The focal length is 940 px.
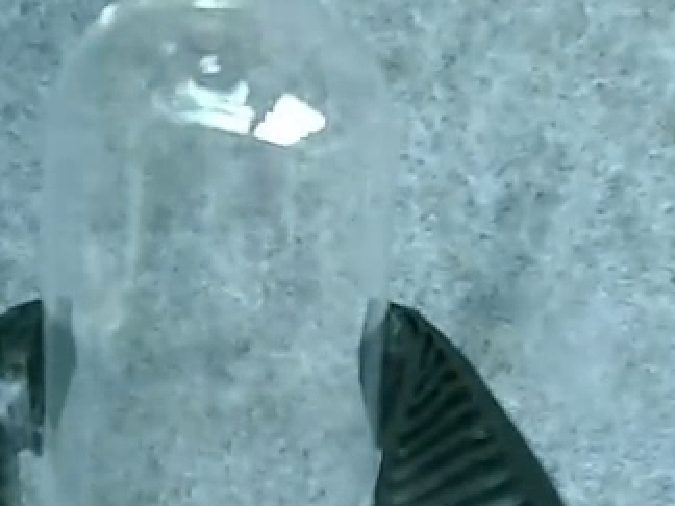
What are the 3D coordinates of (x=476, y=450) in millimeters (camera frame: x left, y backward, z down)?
(-14, -102, 20)

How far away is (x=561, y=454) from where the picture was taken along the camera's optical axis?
18.4 cm

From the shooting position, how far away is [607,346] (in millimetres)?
177

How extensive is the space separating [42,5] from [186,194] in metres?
0.037

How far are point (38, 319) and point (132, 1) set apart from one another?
0.049m

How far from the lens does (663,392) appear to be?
183mm

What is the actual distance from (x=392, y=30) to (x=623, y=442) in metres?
0.091

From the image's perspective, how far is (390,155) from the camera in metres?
0.152

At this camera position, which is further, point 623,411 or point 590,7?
point 623,411

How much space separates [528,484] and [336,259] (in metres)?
0.059

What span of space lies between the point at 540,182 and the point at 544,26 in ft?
0.087

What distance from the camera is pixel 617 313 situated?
17.5 centimetres

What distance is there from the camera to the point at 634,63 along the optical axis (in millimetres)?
158

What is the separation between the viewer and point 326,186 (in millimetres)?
145

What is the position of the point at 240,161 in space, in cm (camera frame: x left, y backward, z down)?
(1.5, -14.1, -1.4)

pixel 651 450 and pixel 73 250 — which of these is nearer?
pixel 73 250

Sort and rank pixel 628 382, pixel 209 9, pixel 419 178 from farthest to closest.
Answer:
1. pixel 628 382
2. pixel 419 178
3. pixel 209 9

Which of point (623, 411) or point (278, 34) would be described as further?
point (623, 411)

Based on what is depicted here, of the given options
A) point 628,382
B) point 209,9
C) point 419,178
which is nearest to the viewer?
point 209,9

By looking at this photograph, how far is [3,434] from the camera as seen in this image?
102 mm

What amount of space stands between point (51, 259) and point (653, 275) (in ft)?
0.342

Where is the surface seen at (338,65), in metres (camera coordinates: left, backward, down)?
(0.000, -0.142, -0.029)

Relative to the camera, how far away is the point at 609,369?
179 mm
